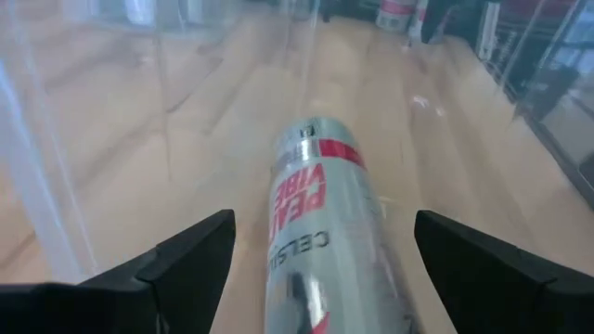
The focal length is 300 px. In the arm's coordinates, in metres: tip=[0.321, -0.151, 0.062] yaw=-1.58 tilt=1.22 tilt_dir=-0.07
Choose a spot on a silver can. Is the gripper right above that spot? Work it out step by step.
Silver can: pixel (311, 231)
Spot straight below the gripper: (324, 229)
Error right in the image ~ -0.005 m
Error up in the image ~ 0.000 m
Image right, in the arm's axes = (cos(yaw), sin(yaw)) = (cos(-1.58), sin(-1.58)) = (-0.009, -1.000)
Image up, in the arm's axes = (-sin(yaw), cos(yaw)) = (1.000, -0.009)
Move = error right * image right + error up * image up = -0.005 * (-0.009, -1.000) + 0.000 * (1.000, -0.009) = (0.000, 0.005) m
New position = tip + move = (0.321, -0.151) + (0.000, 0.005) = (0.321, -0.146) m
Length of the move = sqrt(0.000**2 + 0.005**2) = 0.005 m
Lined up (within 0.02 m)? 0.005 < 0.02, so yes
